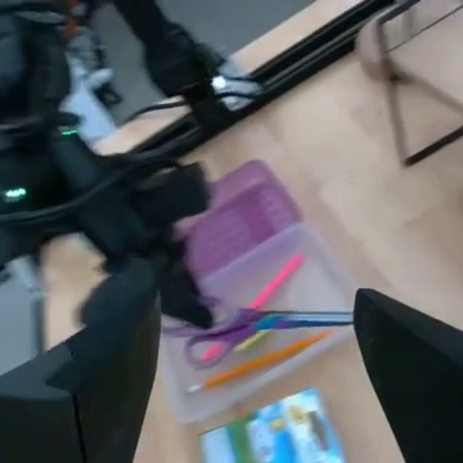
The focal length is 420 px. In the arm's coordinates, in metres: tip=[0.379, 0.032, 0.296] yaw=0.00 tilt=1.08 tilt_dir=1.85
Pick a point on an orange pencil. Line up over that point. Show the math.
Orange pencil: at (261, 362)
Where the gripper would land: below the image
Gap right in the image ≈ -0.109 m
Gap up in the image ≈ 0.101 m
Image right, in the arm's axes = (cos(yaw), sin(yaw)) = (cos(0.00), sin(0.00)) = (1.000, 0.000)
Image up, in the arm's axes = (-sin(yaw), cos(yaw)) = (0.000, 1.000)
Move = gap right * image right + gap up * image up = -0.109 * (1.000, 0.000) + 0.101 * (0.000, 1.000) = (-0.109, 0.101) m
Goal = tip + move = (0.379, 0.032) + (-0.109, 0.101) = (0.270, 0.133) m
Length of the move = sqrt((-0.109)^2 + 0.101^2) = 0.149 m
Lined up already (within 0.02 m)? 0.149 >= 0.02, so no
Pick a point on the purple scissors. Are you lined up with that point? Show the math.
Purple scissors: at (254, 320)
Where the gripper would land: below the image
Gap right in the image ≈ -0.114 m
Gap up in the image ≈ 0.146 m
Image right, in the arm's axes = (cos(yaw), sin(yaw)) = (cos(0.00), sin(0.00)) = (1.000, 0.000)
Image up, in the arm's axes = (-sin(yaw), cos(yaw)) = (0.000, 1.000)
Move = gap right * image right + gap up * image up = -0.114 * (1.000, 0.000) + 0.146 * (0.000, 1.000) = (-0.114, 0.146) m
Goal = tip + move = (0.379, 0.032) + (-0.114, 0.146) = (0.265, 0.178) m
Length of the move = sqrt((-0.114)^2 + 0.146^2) = 0.185 m
Lined up (within 0.02 m)? 0.185 >= 0.02, so no
